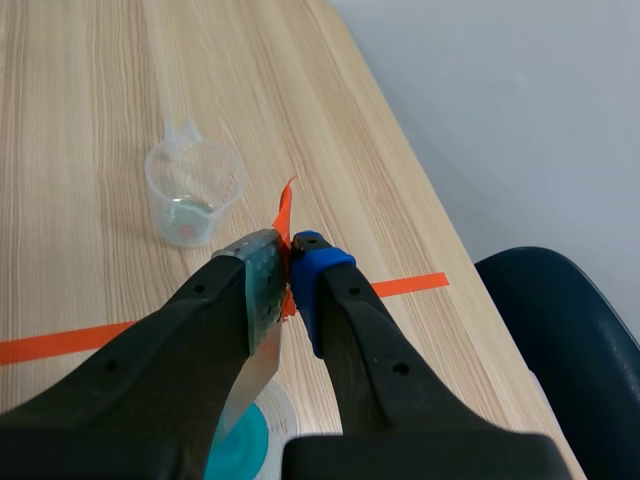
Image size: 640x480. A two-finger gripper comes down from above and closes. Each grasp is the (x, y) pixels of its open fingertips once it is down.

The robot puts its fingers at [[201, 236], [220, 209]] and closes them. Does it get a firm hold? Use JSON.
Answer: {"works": false, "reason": "finger_hits_object"}

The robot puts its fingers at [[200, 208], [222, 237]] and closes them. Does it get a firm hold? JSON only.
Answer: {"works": true}

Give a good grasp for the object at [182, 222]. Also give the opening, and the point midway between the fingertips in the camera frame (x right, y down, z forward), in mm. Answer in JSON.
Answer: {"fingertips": [[188, 176], [243, 166]], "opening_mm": 63, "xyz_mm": [-117, -71, 424]}

